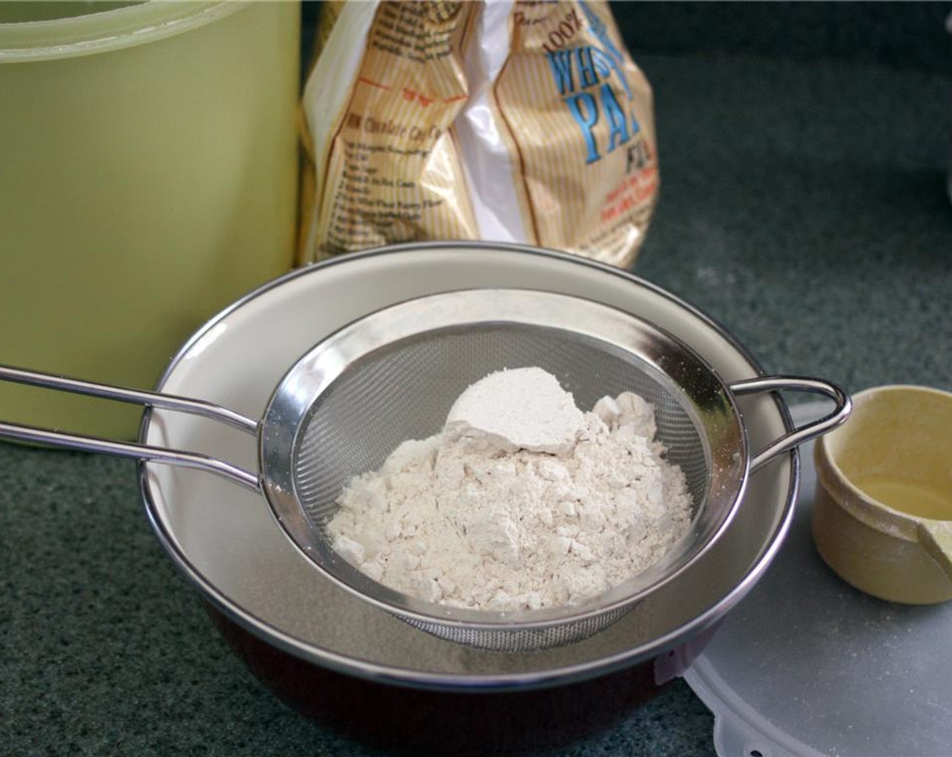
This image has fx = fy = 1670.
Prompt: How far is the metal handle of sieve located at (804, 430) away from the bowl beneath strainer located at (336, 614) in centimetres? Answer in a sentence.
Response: My estimate is 20.3 centimeters.

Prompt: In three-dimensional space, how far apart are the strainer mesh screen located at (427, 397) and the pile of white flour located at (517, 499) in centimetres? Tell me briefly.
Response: Approximately 10.7 centimeters.

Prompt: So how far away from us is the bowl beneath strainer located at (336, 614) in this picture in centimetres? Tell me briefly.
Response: About 68.4 centimeters from the camera.

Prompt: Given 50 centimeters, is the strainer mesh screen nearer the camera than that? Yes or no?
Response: no

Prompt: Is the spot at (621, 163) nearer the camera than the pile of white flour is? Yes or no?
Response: no

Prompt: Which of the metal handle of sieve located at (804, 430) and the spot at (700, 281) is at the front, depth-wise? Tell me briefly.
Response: the metal handle of sieve located at (804, 430)

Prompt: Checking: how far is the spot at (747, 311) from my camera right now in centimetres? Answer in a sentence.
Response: The camera is 87.3 centimeters from the spot at (747, 311).

